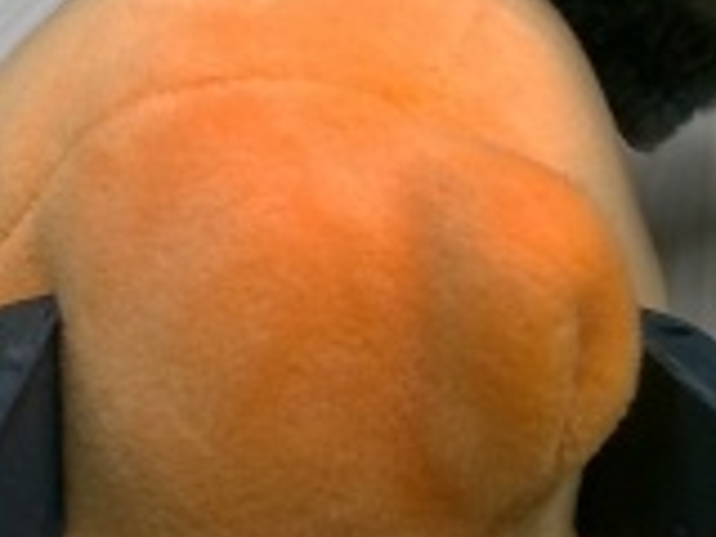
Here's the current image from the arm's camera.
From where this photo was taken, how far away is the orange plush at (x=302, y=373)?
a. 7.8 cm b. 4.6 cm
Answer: a
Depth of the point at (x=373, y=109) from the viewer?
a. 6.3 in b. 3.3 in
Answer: b
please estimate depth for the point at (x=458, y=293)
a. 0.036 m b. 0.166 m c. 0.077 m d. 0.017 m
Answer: c
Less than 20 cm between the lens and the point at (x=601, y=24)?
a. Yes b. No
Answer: a
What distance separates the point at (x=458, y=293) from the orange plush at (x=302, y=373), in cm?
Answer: 1.4 cm
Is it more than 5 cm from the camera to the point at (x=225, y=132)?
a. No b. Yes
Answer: b
